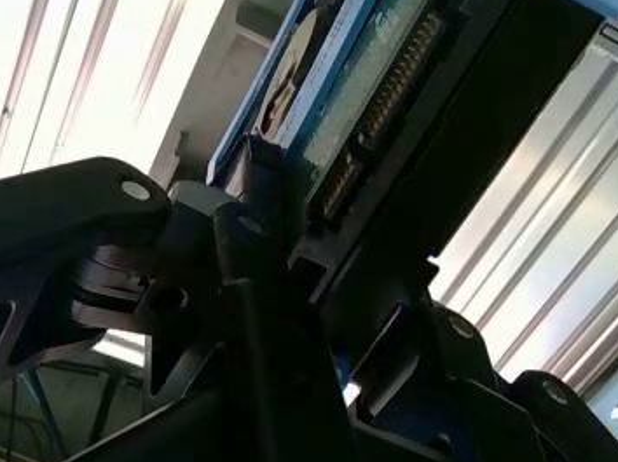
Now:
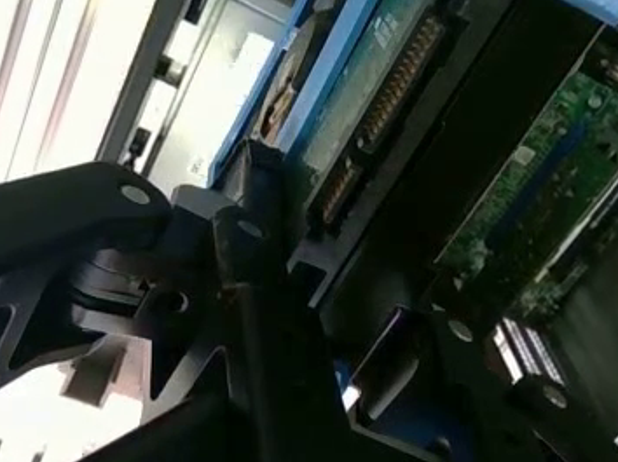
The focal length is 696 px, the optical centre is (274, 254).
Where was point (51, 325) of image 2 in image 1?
on the gripper
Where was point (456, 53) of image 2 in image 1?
moved
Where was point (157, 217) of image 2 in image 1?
on the gripper
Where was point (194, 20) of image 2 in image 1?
out of view
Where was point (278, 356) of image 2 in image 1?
on the gripper
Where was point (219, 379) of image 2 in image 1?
on the gripper
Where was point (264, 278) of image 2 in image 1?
on the gripper
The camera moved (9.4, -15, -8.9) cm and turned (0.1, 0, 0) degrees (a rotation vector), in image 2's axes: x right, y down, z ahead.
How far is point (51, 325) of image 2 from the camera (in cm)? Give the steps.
In image 1: it moves with the camera, so can't triangulate
Depth by eye ≈ 10.2 cm
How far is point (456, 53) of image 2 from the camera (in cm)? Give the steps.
In image 1: it moved, so can't triangulate
Depth by eye ≈ 11.5 cm
